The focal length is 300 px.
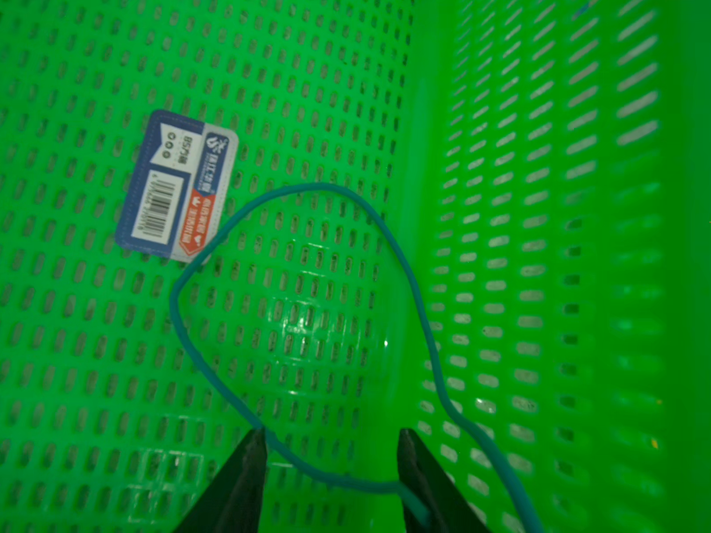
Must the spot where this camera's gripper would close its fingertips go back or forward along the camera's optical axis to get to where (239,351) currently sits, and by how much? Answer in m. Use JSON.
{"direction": "forward", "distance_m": 0.052}

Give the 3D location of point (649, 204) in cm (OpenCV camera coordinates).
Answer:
(8.6, -1.7, 9.6)

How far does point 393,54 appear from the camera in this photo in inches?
7.43

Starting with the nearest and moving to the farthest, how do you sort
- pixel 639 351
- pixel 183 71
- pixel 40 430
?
pixel 639 351
pixel 40 430
pixel 183 71

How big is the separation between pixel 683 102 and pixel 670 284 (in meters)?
0.049

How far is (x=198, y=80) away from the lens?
151mm

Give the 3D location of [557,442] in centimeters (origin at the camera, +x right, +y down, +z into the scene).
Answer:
(7.0, 5.7, 10.8)

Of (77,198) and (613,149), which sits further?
(77,198)

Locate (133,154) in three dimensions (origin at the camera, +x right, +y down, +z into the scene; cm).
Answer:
(-10.8, -5.1, 13.7)

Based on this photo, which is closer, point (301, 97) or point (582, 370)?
point (582, 370)

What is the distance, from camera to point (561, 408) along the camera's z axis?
0.109 metres

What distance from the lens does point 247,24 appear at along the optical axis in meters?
0.164

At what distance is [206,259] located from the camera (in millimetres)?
141

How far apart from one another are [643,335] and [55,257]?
22.1 cm

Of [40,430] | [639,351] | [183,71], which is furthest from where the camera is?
[183,71]

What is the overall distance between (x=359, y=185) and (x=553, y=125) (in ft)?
0.294

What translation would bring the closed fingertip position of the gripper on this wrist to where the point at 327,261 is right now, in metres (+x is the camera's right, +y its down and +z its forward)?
(-0.009, -0.054, 0.069)

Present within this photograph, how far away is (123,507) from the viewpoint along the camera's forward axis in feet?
0.408

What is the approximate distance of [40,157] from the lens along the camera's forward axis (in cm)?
12.7

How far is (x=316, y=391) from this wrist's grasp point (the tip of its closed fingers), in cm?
6.7

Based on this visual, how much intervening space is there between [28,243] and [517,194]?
21.7 cm

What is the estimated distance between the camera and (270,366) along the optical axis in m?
0.152

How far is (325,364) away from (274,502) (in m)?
0.070

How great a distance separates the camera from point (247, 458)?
0.245 feet

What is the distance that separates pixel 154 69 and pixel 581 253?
20.4 cm

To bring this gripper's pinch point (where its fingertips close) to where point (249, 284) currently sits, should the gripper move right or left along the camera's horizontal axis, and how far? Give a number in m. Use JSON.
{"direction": "left", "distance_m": 0.048}

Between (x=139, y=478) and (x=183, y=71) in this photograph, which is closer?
(x=139, y=478)
